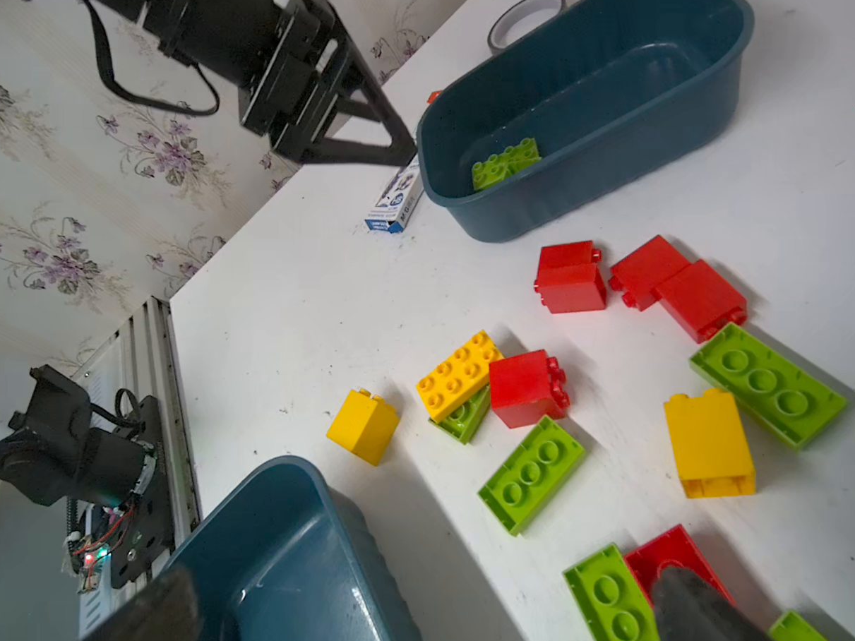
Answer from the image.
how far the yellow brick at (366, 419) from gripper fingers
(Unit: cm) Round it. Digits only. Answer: 26
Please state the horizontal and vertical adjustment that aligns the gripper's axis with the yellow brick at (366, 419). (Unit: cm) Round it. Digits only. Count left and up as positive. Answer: 4, -13
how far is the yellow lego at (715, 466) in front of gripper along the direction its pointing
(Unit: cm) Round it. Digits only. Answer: 11
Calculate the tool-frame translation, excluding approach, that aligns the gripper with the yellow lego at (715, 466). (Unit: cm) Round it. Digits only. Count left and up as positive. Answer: -14, -7
